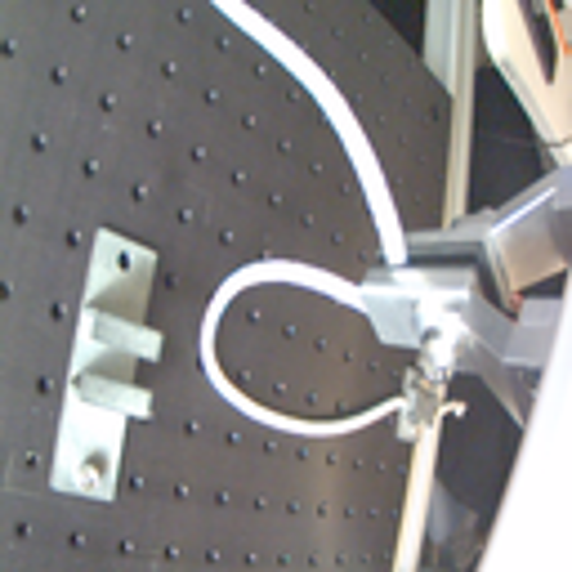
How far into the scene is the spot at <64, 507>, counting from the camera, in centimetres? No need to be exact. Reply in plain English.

From the lens, the spot at <64, 507> is about 19 cm away.

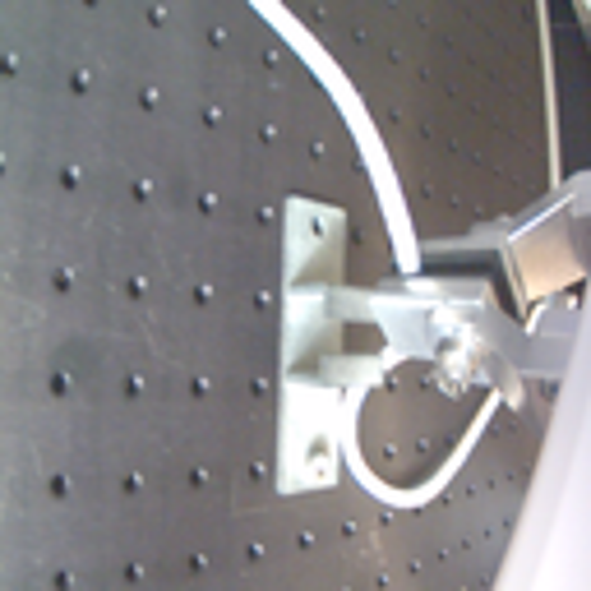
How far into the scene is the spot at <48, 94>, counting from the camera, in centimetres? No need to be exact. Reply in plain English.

From the lens, the spot at <48, 94> is about 14 cm away.

